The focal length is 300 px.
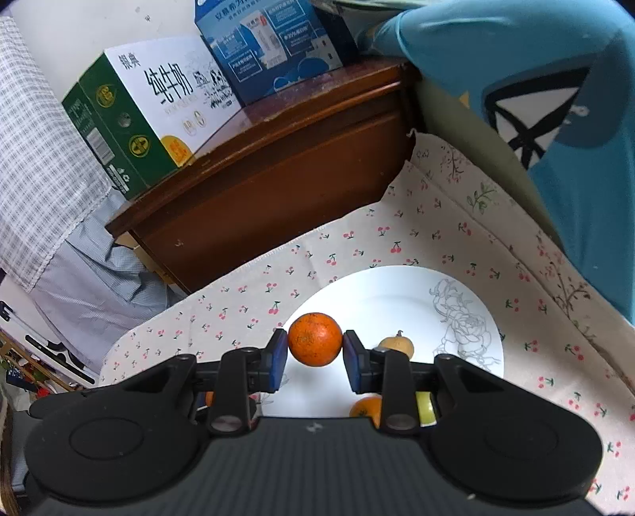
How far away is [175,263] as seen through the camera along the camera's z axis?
0.453 metres

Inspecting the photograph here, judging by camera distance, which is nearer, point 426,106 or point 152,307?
point 426,106

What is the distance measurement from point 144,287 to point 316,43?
2.120 ft

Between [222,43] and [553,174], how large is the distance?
58.8 centimetres

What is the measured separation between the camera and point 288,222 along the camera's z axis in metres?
0.415

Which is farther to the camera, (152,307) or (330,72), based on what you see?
(152,307)

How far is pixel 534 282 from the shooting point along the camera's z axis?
0.597 feet

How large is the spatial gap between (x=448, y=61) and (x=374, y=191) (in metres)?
0.218

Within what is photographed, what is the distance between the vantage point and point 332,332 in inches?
5.61

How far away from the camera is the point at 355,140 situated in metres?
0.338

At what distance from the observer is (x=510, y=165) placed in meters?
0.172

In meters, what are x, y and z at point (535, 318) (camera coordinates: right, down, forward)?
(0.175, 0.040, 0.182)

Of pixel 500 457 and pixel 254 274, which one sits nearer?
pixel 500 457

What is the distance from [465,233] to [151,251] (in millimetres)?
451

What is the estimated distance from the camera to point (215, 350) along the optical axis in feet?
1.074

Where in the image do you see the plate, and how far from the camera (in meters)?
[396,294], 0.267 meters

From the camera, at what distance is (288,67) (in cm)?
44.8

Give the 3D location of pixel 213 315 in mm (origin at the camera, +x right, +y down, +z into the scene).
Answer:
(-132, 64, 370)
